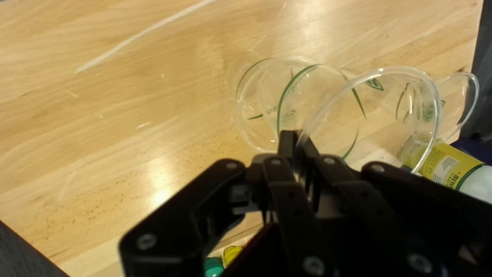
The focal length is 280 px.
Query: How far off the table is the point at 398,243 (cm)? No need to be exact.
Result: 29 cm.
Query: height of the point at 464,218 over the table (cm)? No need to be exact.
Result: 28 cm.
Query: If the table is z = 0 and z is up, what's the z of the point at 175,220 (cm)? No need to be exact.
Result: 25 cm.
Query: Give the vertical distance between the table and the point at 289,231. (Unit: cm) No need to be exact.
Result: 27 cm.
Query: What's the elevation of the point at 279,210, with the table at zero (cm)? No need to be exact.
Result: 26 cm.
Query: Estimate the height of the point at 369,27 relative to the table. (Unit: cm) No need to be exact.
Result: 0 cm.
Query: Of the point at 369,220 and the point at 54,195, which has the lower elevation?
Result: The point at 54,195.
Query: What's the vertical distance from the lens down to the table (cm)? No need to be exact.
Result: 32 cm.
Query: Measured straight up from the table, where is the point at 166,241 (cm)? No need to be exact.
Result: 26 cm.
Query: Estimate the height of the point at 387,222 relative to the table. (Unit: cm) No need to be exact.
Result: 28 cm.
